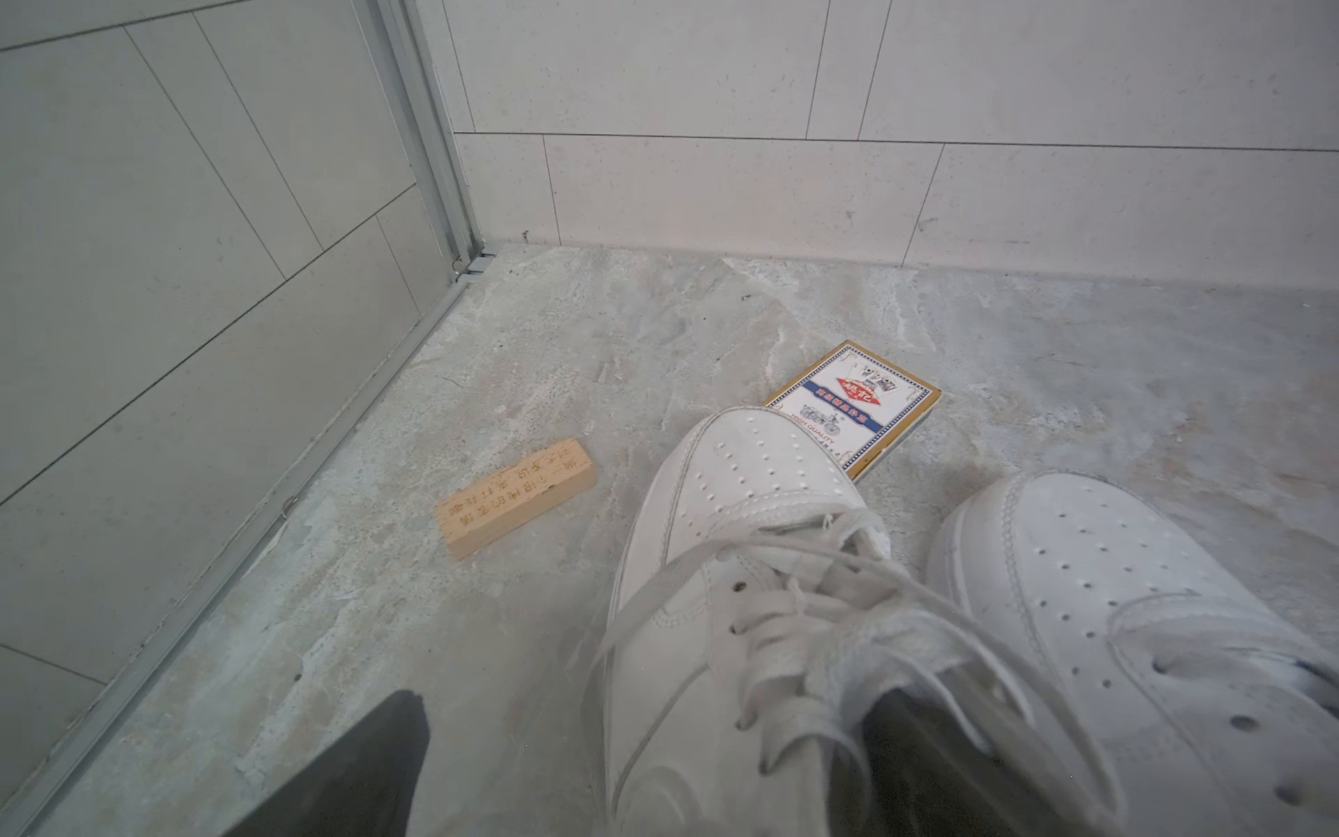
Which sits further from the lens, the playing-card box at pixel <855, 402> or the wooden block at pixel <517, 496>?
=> the playing-card box
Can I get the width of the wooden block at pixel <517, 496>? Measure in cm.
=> approximately 2.7 cm
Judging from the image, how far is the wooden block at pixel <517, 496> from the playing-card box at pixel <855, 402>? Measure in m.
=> approximately 0.184 m
